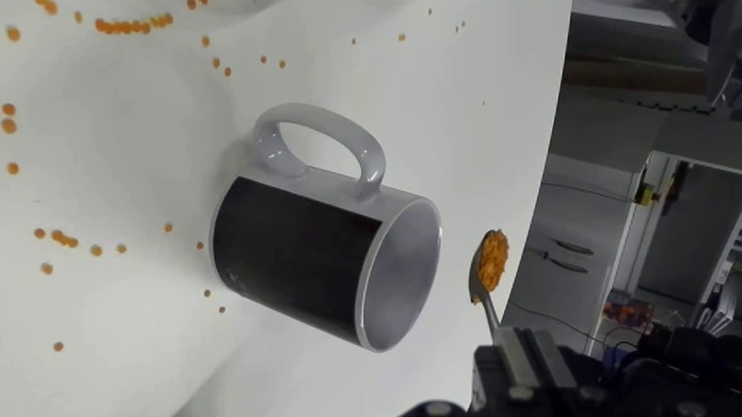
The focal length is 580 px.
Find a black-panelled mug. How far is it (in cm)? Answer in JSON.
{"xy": [294, 254], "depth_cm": 28.6}
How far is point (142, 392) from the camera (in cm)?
30.8
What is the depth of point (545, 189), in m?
2.373
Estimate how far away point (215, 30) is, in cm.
27.4
